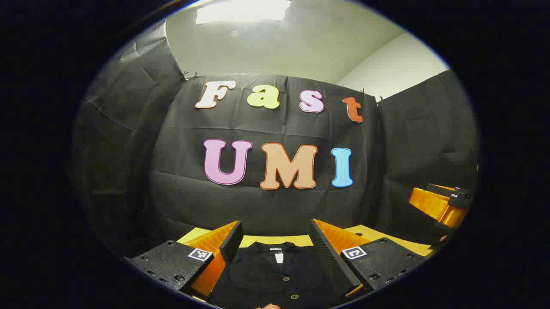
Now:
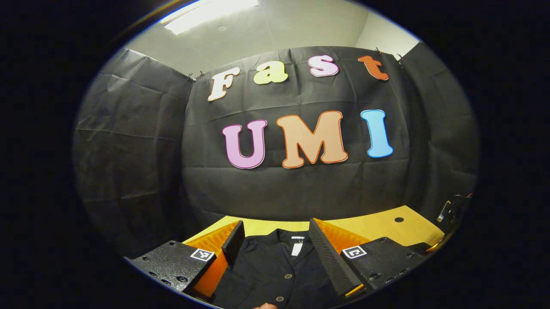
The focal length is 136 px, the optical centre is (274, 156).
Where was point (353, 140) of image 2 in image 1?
[322, 171]
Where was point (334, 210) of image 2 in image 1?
[300, 227]
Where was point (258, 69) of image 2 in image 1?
[254, 90]
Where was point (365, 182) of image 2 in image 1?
[328, 205]
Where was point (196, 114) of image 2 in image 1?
[178, 116]
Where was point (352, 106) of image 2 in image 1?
[326, 143]
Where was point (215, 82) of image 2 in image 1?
[208, 90]
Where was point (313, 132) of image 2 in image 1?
[291, 161]
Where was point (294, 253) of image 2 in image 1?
[278, 261]
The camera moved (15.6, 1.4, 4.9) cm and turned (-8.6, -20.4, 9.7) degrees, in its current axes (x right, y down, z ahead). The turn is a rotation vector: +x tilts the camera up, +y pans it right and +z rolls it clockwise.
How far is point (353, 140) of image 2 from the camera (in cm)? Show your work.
Match in image 1: (322, 171)
Lens distortion: too large to triangulate
Depth ≈ 56.4 cm
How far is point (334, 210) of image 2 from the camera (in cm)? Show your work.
Match in image 1: (300, 227)
Lens distortion: too large to triangulate
Depth ≈ 58.7 cm
